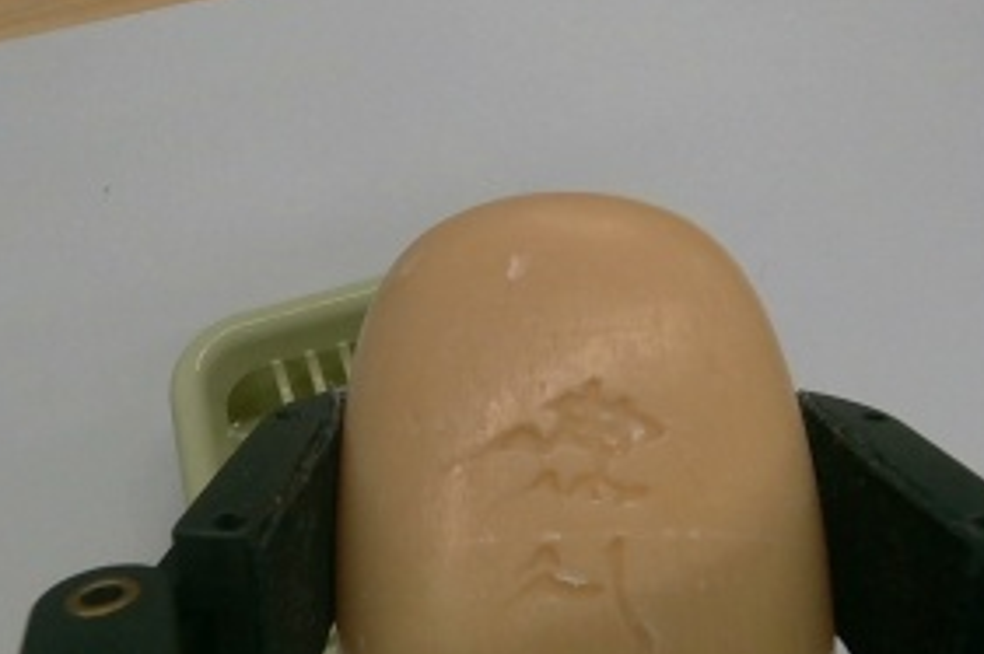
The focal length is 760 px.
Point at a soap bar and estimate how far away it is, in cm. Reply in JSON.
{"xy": [586, 592], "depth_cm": 7.3}
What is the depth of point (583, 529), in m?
0.075
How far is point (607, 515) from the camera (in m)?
0.075
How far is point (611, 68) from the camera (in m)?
0.281
